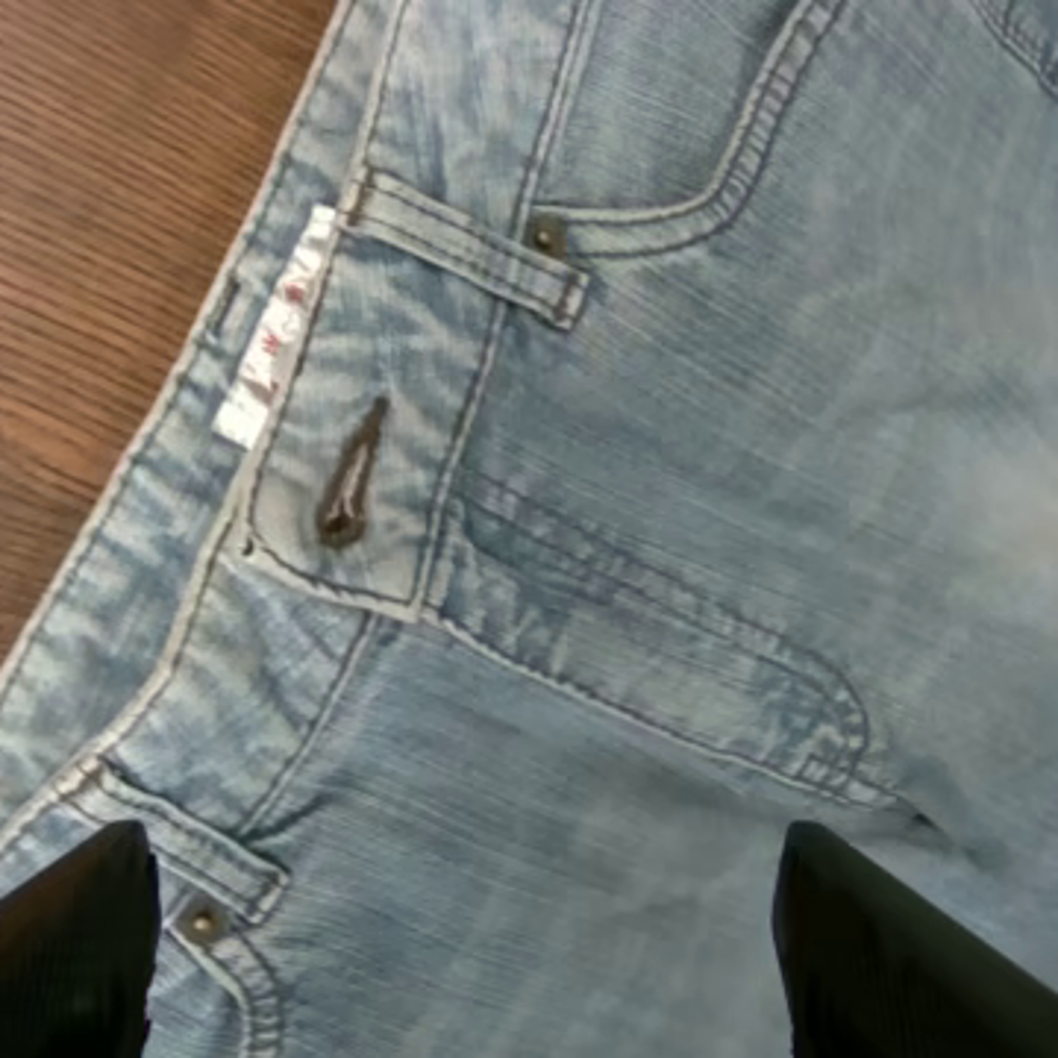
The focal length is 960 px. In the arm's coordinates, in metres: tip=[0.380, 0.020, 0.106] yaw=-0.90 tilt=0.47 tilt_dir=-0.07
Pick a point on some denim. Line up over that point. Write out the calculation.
Denim: at (889, 501)
Spot straight below the gripper: (299, 631)
Error right in the picture ≈ 0.152 m
Error up in the picture ≈ 0.025 m
Picture right, in the arm's axes = (cos(yaw), sin(yaw)) = (cos(-0.90), sin(-0.90)) = (0.622, -0.783)
Picture up, in the arm's axes = (-sin(yaw), cos(yaw)) = (0.783, 0.622)
Move = error right × picture right + error up × picture up = 0.152 × (0.622, -0.783) + 0.025 × (0.783, 0.622) = (0.114, -0.103) m
New position = tip + move = (0.380, 0.020) + (0.114, -0.103) = (0.494, -0.083) m
Length of the move = √(0.114² + (-0.103)²) = 0.154 m
Lined up already (within 0.02 m)? 0.154 ≥ 0.02, so no
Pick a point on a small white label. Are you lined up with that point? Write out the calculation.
Small white label: at (280, 327)
Spot straight below the gripper: (299, 631)
Error right in the picture ≈ -0.002 m
Error up in the picture ≈ 0.063 m
Picture right, in the arm's axes = (cos(yaw), sin(yaw)) = (cos(-0.90), sin(-0.90)) = (0.622, -0.783)
Picture up, in the arm's axes = (-sin(yaw), cos(yaw)) = (0.783, 0.622)
Move = error right × picture right + error up × picture up = -0.002 × (0.622, -0.783) + 0.063 × (0.783, 0.622) = (0.048, 0.041) m
New position = tip + move = (0.380, 0.020) + (0.048, 0.041) = (0.428, 0.061) m
Length of the move = √(0.048² + 0.041²) = 0.063 m
Lined up (within 0.02 m)? 0.063 ≥ 0.02, so no
